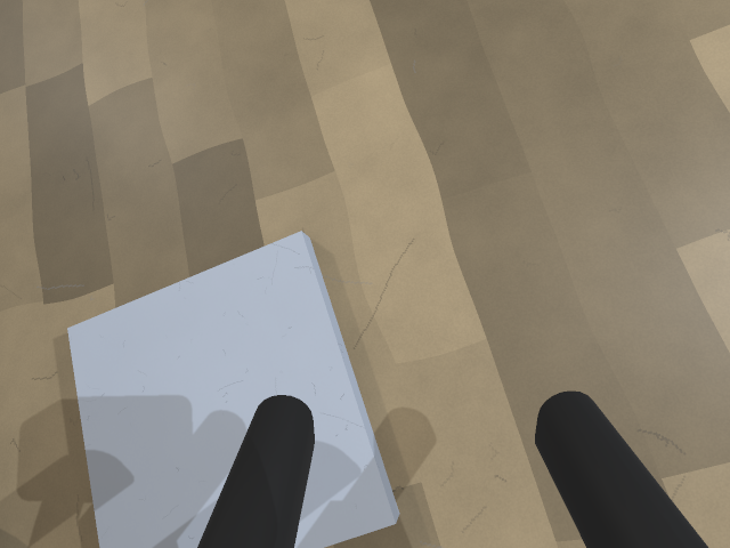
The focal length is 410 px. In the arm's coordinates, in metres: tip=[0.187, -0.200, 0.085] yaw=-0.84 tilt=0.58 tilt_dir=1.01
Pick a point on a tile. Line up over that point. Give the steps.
Tile: at (204, 393)
Spot straight below the gripper: (437, 402)
Offset right in the image ≈ -0.088 m
Offset up in the image ≈ 0.004 m
Image right, in the arm's axes = (cos(yaw), sin(yaw)) = (cos(-0.84), sin(-0.84)) = (0.667, -0.745)
Image up, in the arm's axes = (-sin(yaw), cos(yaw)) = (0.745, 0.667)
Move = offset right × image right + offset up × image up = -0.088 × (0.667, -0.745) + 0.004 × (0.745, 0.667) = (-0.056, 0.068) m
New position = tip + move = (0.187, -0.200) + (-0.056, 0.068) = (0.131, -0.132) m
Length of the move = √((-0.056)² + 0.068²) = 0.088 m
Lined up before the move (within 0.02 m)? 0.088 ≥ 0.02, so no
